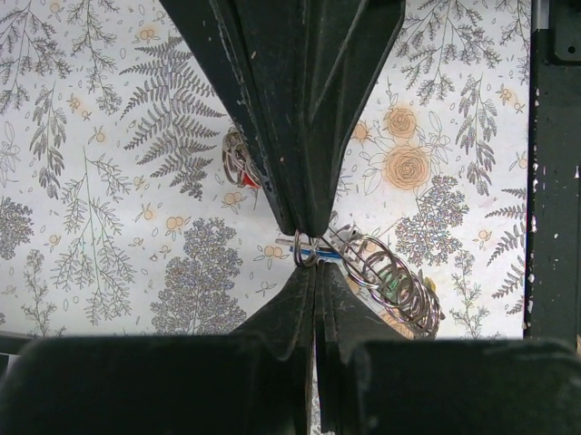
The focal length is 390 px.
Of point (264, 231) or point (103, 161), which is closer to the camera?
point (264, 231)

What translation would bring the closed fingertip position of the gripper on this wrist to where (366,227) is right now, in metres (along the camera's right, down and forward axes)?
(0.057, -0.012, 0.201)

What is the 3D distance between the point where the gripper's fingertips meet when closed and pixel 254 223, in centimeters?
22.1

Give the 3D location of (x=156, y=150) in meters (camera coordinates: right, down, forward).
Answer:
(-0.125, -0.063, 0.380)

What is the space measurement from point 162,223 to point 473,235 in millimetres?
286

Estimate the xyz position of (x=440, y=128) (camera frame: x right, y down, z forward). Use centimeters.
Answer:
(13.6, -8.1, 34.2)

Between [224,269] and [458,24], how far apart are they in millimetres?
311

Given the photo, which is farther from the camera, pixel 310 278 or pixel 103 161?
pixel 103 161

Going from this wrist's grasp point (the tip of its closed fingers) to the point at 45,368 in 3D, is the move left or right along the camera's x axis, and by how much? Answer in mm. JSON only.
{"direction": "left", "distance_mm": 32}

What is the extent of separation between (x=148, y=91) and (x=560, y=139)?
0.38 m

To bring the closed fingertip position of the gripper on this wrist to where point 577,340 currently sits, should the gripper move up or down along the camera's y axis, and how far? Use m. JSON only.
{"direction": "down", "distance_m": 0.089}

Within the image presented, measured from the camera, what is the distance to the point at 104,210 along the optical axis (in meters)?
0.39

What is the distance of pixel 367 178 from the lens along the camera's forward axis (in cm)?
35.1

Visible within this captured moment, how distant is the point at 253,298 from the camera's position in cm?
36.3

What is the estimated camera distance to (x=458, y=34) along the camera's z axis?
0.34 metres

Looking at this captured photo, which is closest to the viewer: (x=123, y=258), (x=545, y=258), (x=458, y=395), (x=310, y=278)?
(x=458, y=395)

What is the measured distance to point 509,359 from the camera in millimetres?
30

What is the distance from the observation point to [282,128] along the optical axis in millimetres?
97

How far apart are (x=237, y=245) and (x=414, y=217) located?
0.16 meters

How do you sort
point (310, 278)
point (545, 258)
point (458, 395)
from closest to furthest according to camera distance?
1. point (458, 395)
2. point (310, 278)
3. point (545, 258)

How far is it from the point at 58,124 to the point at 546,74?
1.501 feet

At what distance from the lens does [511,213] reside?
1.086 feet

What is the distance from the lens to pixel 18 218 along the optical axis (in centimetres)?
39.9

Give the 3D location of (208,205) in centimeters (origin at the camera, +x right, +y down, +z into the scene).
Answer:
(-7.5, -1.1, 37.2)

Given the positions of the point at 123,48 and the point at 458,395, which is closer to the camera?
the point at 458,395

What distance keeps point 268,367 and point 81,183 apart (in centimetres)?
40.3

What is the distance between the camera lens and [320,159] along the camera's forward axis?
10.9 centimetres
